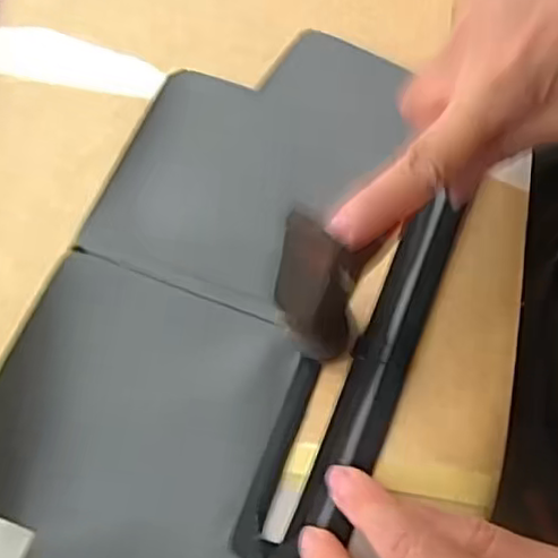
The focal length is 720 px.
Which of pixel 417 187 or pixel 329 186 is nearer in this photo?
pixel 417 187

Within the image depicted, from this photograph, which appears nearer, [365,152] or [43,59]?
[365,152]

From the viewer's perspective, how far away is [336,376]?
1.038 feet

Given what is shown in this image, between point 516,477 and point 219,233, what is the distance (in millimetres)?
215

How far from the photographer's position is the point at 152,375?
331 mm

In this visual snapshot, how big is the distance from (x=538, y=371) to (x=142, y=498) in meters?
0.21

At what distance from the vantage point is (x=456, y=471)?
0.976ft

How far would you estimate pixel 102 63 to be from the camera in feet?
1.25

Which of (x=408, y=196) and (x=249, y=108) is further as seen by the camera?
(x=249, y=108)

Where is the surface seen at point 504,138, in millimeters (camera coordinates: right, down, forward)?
(86, -54, 265)

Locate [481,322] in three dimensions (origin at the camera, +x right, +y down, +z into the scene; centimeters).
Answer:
(9.0, 1.9, 31.4)

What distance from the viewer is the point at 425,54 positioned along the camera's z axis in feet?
1.17

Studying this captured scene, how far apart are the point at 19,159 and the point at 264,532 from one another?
213mm

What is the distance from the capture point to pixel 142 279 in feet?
1.11

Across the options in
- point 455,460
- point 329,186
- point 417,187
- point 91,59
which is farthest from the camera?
point 91,59

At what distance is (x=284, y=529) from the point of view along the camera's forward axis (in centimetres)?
30.1

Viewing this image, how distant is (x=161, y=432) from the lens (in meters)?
0.32

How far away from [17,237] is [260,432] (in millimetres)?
149

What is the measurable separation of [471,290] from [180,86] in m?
0.18

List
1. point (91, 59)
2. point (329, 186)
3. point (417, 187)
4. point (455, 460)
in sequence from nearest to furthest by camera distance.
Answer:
point (417, 187)
point (455, 460)
point (329, 186)
point (91, 59)

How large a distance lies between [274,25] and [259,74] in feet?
0.11

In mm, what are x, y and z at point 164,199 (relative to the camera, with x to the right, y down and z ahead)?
(-53, -38, 347)

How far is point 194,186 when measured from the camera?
0.35m
